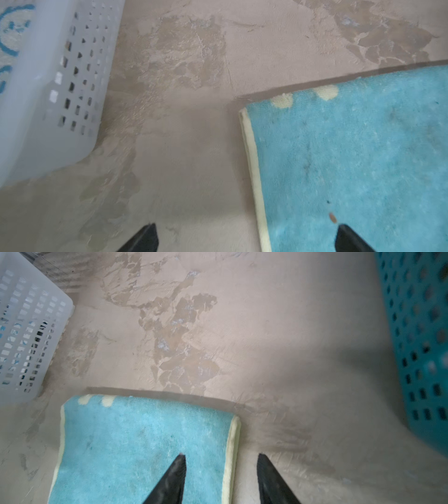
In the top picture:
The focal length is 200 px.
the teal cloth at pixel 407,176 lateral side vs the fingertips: Right.
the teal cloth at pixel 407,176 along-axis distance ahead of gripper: 6.5 cm.
